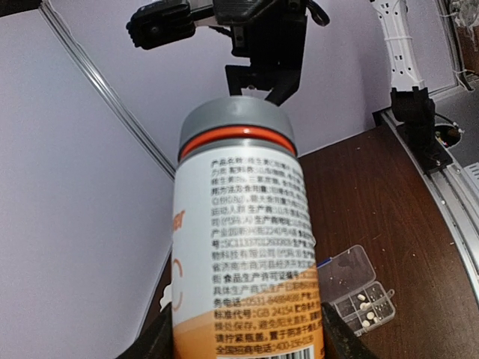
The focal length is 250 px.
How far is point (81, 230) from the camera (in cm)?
54.9
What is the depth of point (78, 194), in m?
0.574
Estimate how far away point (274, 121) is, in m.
0.091
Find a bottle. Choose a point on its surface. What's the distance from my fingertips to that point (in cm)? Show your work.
Where the fingertips would meet: pixel (248, 317), depth ≈ 9.3 cm
Bottle: pixel (247, 302), depth ≈ 6.2 cm
Forward = object depth - fingertip depth = 6.2 - 9.3 = -3.1 cm
Right of the fingertips ≈ -0.1 cm
Down from the fingertips ≈ -2.2 cm
Straight-line distance = sqrt(forward^2 + right^2 + down^2) = sqrt((-3.1)^2 + (-0.1)^2 + (-2.2)^2) = 3.8 cm
